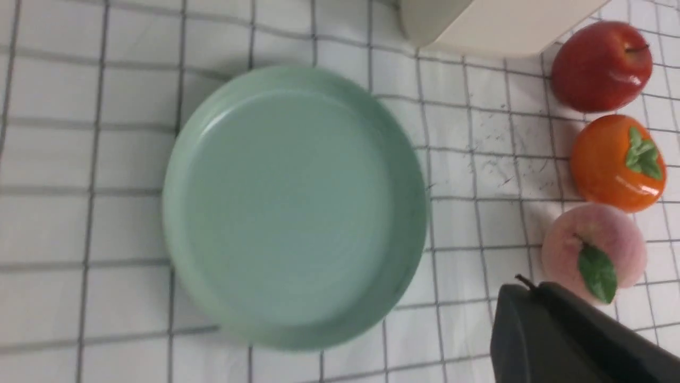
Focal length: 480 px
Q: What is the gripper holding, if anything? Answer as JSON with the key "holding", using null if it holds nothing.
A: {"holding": null}
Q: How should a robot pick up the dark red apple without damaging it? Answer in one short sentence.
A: Grip it gently around its sides with light, even pressure.
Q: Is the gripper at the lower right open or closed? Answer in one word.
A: Closed
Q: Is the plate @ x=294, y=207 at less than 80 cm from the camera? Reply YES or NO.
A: YES
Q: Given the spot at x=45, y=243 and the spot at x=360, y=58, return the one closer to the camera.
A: The spot at x=45, y=243
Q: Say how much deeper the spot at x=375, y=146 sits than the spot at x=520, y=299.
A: 25.7 cm
